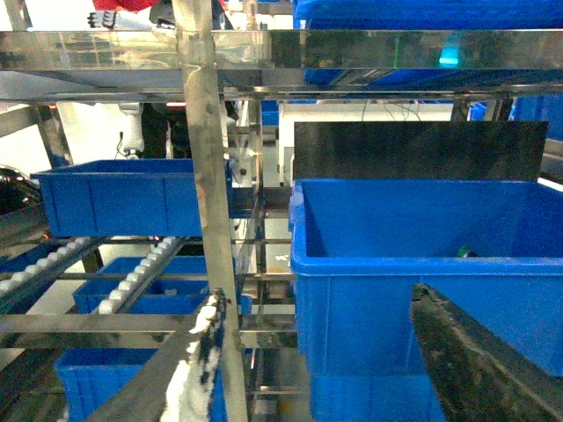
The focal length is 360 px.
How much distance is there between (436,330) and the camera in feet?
0.286

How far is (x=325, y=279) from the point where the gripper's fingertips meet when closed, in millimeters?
284

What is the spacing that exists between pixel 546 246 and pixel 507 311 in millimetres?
308

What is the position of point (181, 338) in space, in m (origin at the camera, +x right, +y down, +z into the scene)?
(-0.023, 0.026, 0.076)

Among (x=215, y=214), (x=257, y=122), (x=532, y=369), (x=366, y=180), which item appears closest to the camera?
(x=532, y=369)

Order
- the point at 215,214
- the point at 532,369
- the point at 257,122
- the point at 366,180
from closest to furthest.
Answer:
the point at 532,369 → the point at 215,214 → the point at 366,180 → the point at 257,122

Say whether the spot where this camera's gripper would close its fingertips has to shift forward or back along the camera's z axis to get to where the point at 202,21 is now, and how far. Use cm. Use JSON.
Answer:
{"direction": "forward", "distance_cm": 24.3}

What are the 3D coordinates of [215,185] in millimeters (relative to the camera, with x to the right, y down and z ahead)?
(-88, -38, 429)

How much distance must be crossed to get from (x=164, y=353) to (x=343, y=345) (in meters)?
0.378

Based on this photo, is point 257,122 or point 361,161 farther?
point 257,122

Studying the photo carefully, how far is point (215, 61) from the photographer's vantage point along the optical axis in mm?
363

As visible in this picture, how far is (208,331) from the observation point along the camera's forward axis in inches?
3.23

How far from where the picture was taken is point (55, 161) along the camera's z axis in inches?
44.96

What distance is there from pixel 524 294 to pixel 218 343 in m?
0.404

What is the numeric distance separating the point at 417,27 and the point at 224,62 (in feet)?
0.674

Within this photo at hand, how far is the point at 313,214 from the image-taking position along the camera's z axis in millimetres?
698

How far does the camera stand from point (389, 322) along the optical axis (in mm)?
401

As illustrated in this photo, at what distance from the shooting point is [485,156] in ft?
2.233

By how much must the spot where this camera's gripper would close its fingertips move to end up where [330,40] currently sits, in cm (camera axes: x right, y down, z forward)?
(3.0, -19.2, 24.3)

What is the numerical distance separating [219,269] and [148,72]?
25.3 cm

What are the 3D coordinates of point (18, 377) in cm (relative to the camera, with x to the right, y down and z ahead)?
(-72.6, 43.2, 95.2)

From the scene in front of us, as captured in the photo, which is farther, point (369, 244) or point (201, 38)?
point (369, 244)

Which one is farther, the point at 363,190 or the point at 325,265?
the point at 363,190

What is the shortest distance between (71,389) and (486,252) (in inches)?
36.24

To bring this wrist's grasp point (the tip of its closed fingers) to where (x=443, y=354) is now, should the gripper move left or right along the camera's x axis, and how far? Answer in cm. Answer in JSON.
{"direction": "right", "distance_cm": 2.8}

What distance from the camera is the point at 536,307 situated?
0.392 meters

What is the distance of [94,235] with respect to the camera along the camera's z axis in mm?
916
